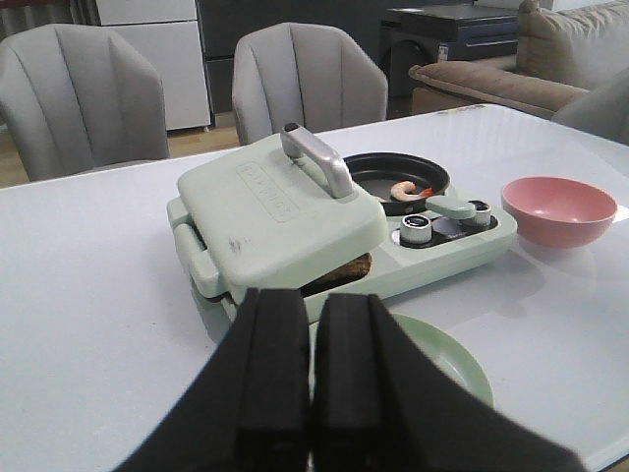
| depth to the spot at x=418, y=50 | 235.8cm. |
| point-to-point distance the spot at x=466, y=282–the spot at x=24, y=137 | 142.3cm. |
| nearest pick (the spot at x=567, y=64, the spot at x=405, y=327) | The spot at x=405, y=327. |
